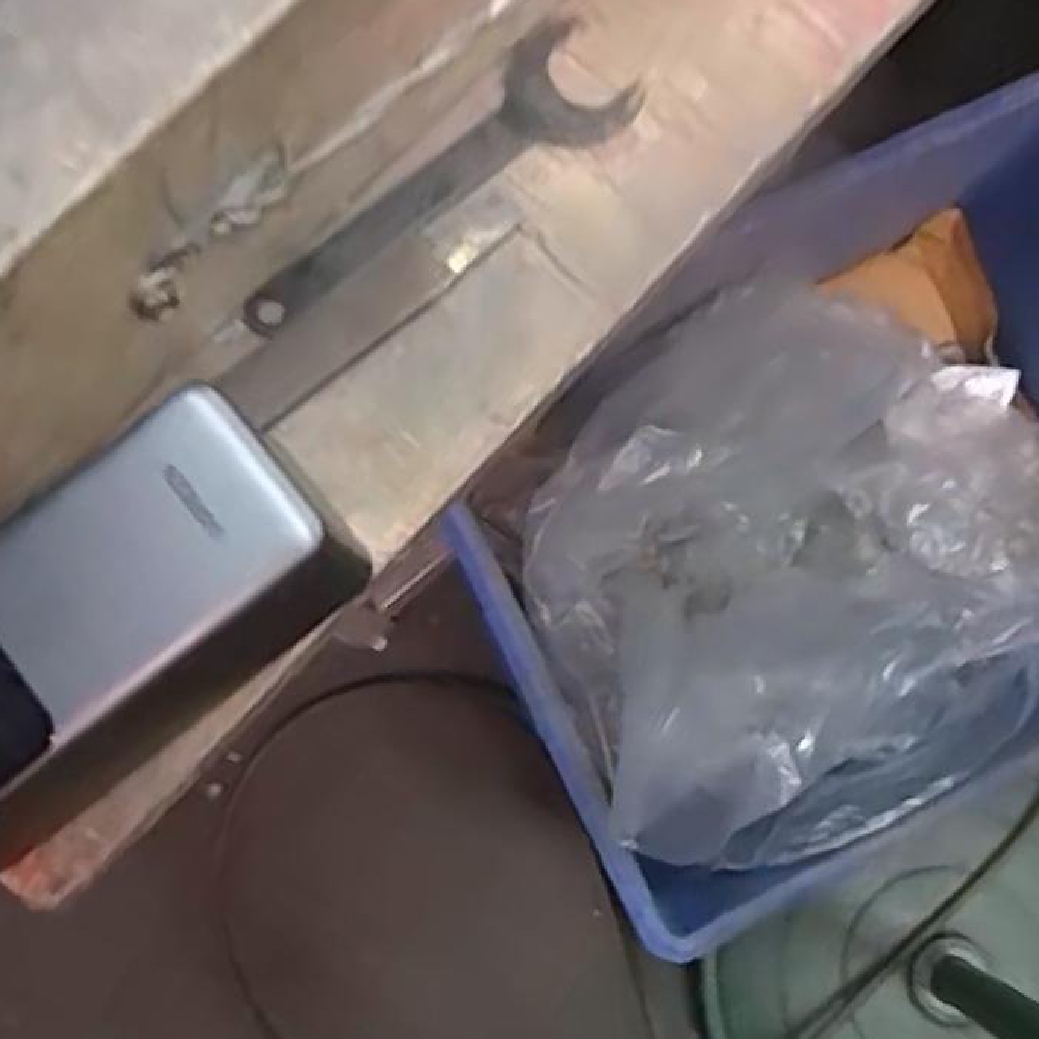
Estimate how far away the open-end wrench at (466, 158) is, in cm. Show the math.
Opposite edges: (260, 334), (630, 87)
Actual size across the view ≈ 12.9 cm
Size in pixels = √((630 - 260)² + (334 - 87)²) = 445 px
Focal length ≈ 1050 px
Distance = focal length · actual size / size in pixels = 1050 · 12.9 / 445 = 30.4 cm
